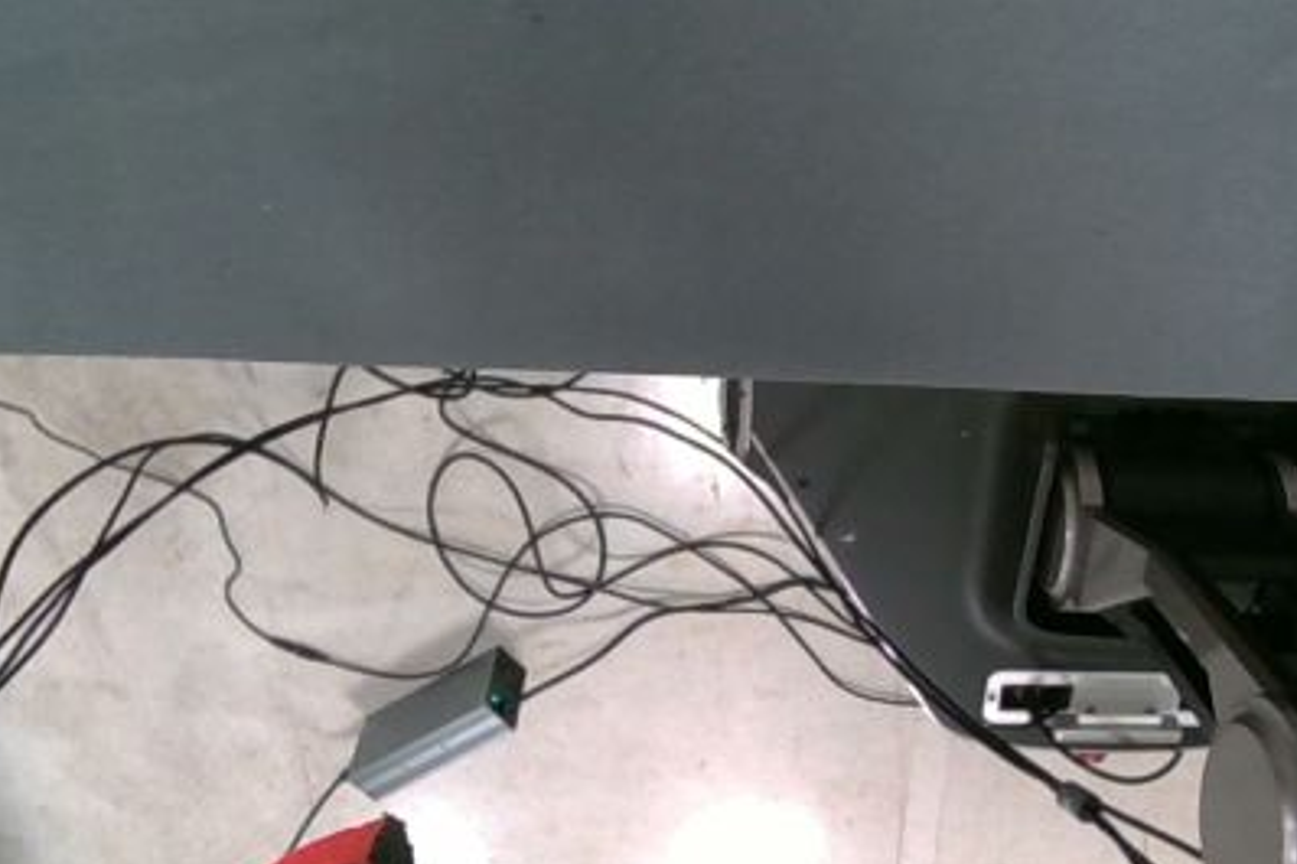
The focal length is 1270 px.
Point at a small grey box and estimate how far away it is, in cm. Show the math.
Position in the image: (438, 725)
Opposite edges: (346, 773), (523, 675)
Size in the image = √((523 - 346)² + (773 - 675)²) = 202 px
Physical size ≈ 23.7 cm
Distance from the camera = focal length · physical size / size in the image = 1270 · 23.7 / 202 = 149.0 cm
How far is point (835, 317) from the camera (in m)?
0.225
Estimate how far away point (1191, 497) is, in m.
0.865
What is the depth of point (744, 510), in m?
1.337
